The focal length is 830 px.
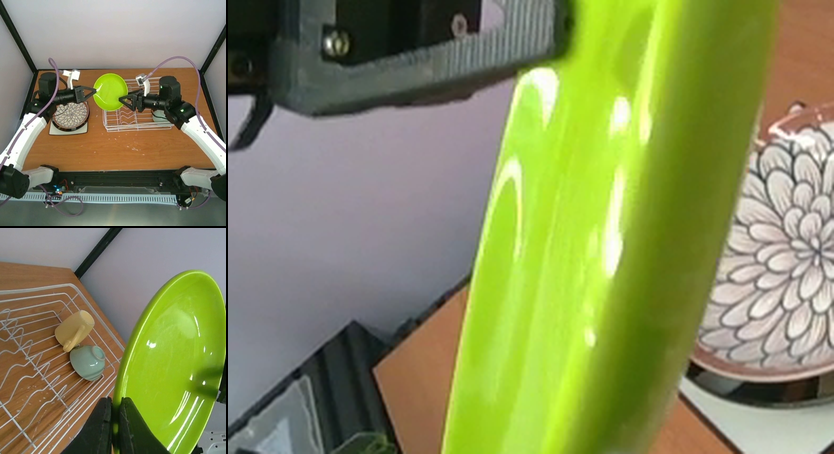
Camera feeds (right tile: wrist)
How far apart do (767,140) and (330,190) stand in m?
0.398

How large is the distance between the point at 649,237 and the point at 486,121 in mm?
712

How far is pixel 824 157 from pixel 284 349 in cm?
54.4

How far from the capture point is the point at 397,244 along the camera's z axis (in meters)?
0.808

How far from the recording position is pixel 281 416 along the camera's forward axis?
79.4 cm

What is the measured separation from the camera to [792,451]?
44.0cm

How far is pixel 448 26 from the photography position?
0.236 meters

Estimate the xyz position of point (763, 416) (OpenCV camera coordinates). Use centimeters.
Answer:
(13.2, 10.8, 46.3)

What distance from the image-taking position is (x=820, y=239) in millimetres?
505

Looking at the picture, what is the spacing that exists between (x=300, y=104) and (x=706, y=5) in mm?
169

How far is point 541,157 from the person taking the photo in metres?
0.193

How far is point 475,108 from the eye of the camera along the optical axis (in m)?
0.769

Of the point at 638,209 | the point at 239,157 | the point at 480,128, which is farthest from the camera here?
the point at 480,128

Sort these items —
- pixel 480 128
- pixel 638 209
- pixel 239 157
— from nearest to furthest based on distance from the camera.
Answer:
pixel 638 209 → pixel 239 157 → pixel 480 128

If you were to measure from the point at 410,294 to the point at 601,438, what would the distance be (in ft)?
2.517

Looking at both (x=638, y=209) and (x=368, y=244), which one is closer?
(x=638, y=209)

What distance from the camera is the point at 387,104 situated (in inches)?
8.78

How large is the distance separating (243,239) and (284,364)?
14.2 centimetres

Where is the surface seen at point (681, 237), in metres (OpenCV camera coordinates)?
(0.014, 0.001, 0.076)

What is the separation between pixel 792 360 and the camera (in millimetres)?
453

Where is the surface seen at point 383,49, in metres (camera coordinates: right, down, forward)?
(-0.039, -0.048, 0.224)
